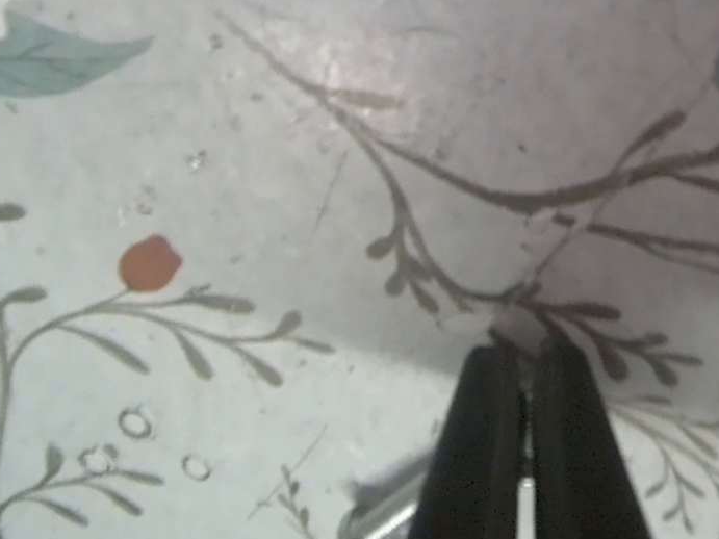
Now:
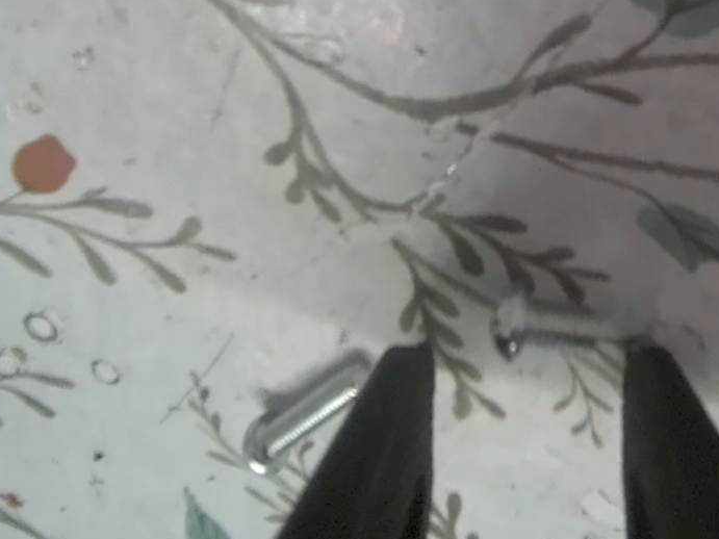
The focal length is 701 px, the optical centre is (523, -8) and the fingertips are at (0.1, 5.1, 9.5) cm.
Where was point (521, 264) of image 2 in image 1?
[615, 350]
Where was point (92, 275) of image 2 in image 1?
[189, 370]
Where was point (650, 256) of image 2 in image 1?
out of view
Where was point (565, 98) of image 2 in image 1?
[660, 188]
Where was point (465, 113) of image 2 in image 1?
[563, 205]
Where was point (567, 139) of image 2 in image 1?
[662, 228]
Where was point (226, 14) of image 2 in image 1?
[336, 117]
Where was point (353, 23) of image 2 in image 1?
[457, 123]
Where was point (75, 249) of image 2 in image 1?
[175, 345]
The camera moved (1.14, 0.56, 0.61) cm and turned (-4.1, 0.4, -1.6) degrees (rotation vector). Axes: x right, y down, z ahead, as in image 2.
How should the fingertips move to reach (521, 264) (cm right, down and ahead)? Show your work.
In image 1: (615, 350)
Lens distortion: small
With the camera's turn undone = (615, 350) rotated by (4.1, -0.4, 1.6) degrees = (598, 291)
Disparity in x = 598 - 521 = 77 px
Pixels from centre = 598 - 523 = 75 px
Depth = (focal length × move right - pixels from centre × move ahead) / disparity = (701 × 1.14 - 75 × 0.61) / 77 = (799.14 - 45.75) / 77 = 753.39 / 77 = 9.8 cm
Right of the camera ≈ 0.0 cm
Down from the camera ≈ 3.5 cm
From the fingertips = (right, down, depth) - fingertips = (0.0, 3.5, 9.8) - (0.1, 5.1, 9.5) = (-0.1, -1.6, 0.3) cm
Between the fingers? maybe
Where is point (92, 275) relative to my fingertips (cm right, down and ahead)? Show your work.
In image 1: (189, 370)
Lens distortion: small
With the camera's turn undone = (189, 370) rotated by (4.1, -0.4, 1.6) degrees = (185, 300)
Disparity in x = 185 - 92 = 93 px
Pixels from centre = 185 - 523 = -338 px
Depth = (focal length × move right - pixels from centre × move ahead) / disparity = (701 × 1.14 - (-338) × 0.61) / 93 = (799.14 - (-206.18)) / 93 = 1005.32 / 93 = 10.8 cm
Right of the camera ≈ -6.7 cm
Down from the camera ≈ 4.1 cm
From the fingertips = (right, down, depth) - fingertips = (-6.7, 4.1, 10.8) - (0.1, 5.1, 9.5) = (-6.8, -1.0, 1.3) cm
Between the fingers? no
